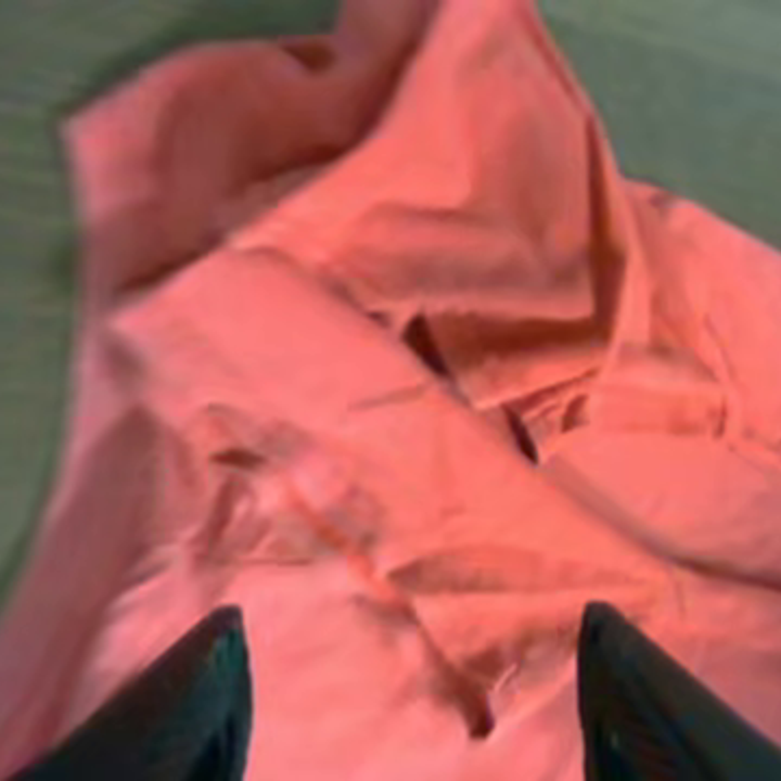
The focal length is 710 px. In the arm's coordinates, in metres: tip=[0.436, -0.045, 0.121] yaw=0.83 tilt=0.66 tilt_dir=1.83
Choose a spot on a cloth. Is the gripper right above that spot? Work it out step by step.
Cloth: at (476, 400)
Going straight down, the gripper lands at: (251, 536)
Gap right in the picture ≈ 0.071 m
Gap up in the picture ≈ 0.043 m
Picture right, in the arm's axes = (cos(yaw), sin(yaw)) = (cos(0.83), sin(0.83)) = (0.675, 0.738)
Picture up, in the arm's axes = (-sin(yaw), cos(yaw)) = (-0.738, 0.675)
Move = gap right × picture right + gap up × picture up = 0.071 × (0.675, 0.738) + 0.043 × (-0.738, 0.675) = (0.016, 0.081) m
Goal = tip + move = (0.436, -0.045) + (0.016, 0.081) = (0.452, 0.036) m
Length of the move = √(0.016² + 0.081²) = 0.083 m
Lined up (within 0.02 m)? 0.083 ≥ 0.02, so no
